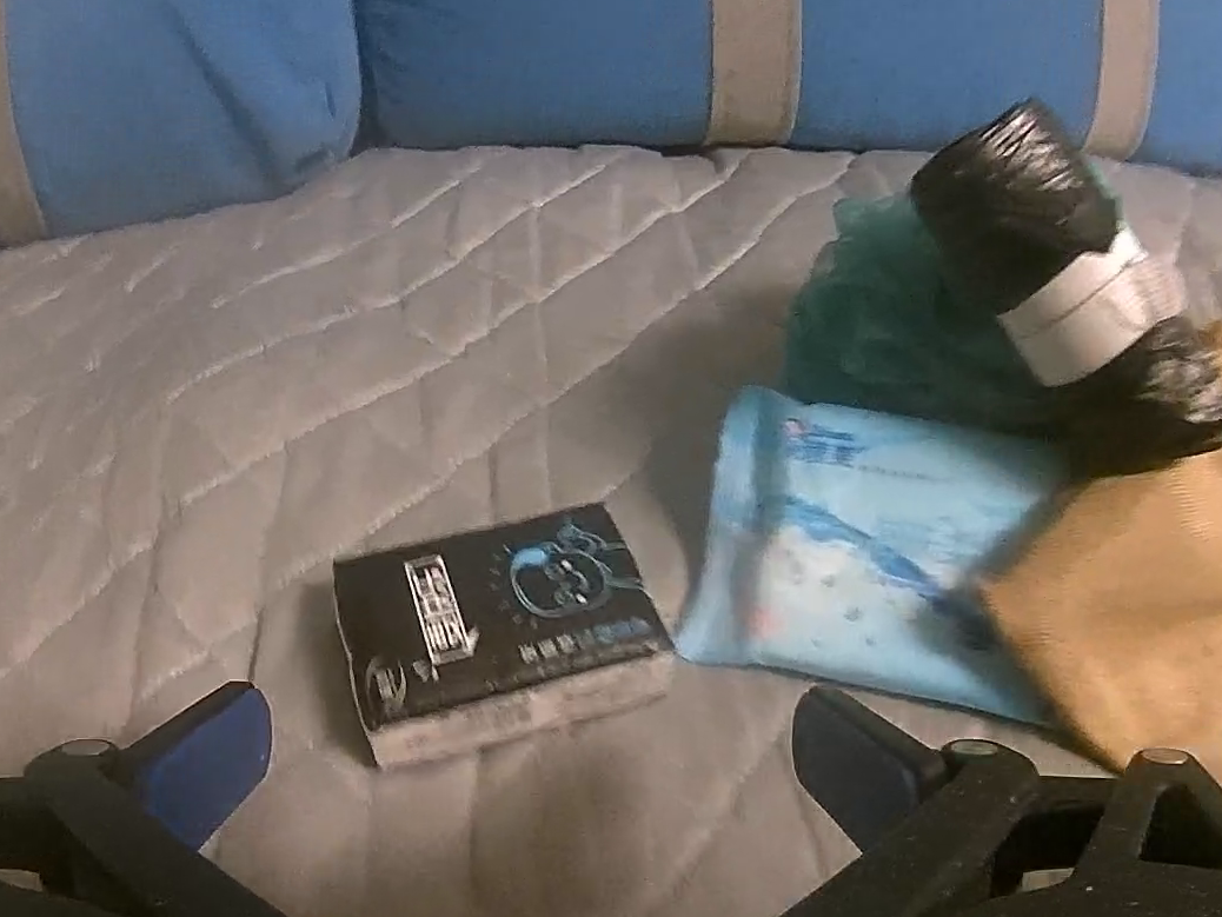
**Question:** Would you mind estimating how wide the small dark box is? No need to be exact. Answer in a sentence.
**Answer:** To grasp the small dark box, the gripper must open about 5 cm.

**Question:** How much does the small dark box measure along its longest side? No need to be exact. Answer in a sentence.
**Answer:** Measured along its longest side, the small dark box is about 7 cm.

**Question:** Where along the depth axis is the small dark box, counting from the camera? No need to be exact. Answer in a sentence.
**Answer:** The small dark box is at a depth of 18 cm.

